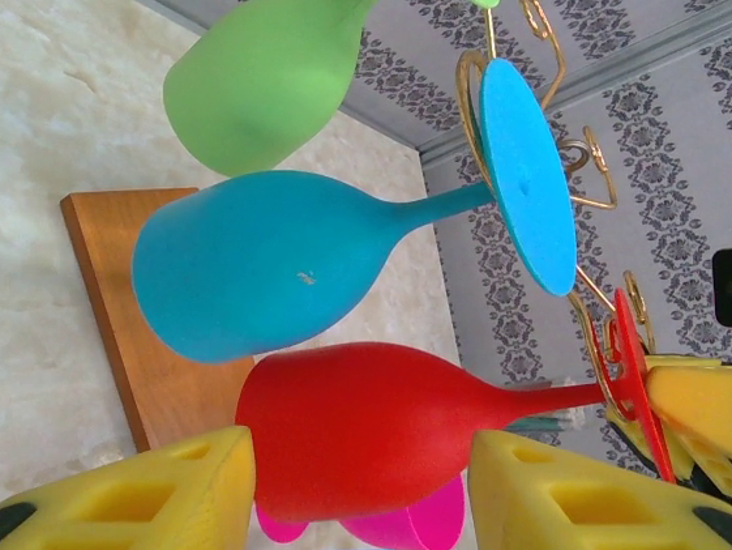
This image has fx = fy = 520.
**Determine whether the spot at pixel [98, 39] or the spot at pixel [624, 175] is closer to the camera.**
The spot at pixel [98, 39]

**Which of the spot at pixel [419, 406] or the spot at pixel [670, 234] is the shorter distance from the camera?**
The spot at pixel [419, 406]

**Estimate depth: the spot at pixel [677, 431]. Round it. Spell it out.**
Twenty centimetres

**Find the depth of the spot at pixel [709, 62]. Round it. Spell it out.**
Seventy-three centimetres

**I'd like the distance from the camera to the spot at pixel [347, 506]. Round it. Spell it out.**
Twenty-four centimetres

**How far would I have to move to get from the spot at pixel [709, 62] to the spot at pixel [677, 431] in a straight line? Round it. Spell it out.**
Seventy-three centimetres

